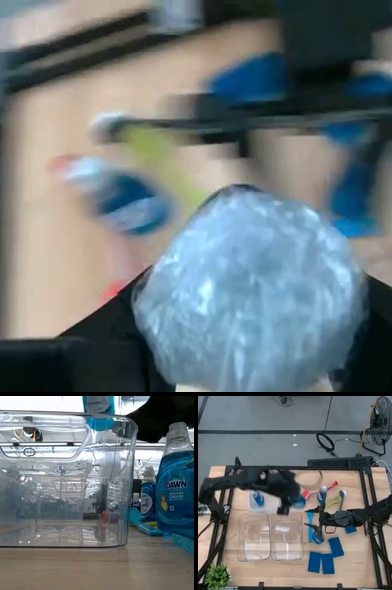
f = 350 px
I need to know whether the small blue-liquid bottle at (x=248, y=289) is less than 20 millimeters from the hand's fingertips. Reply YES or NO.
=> NO.
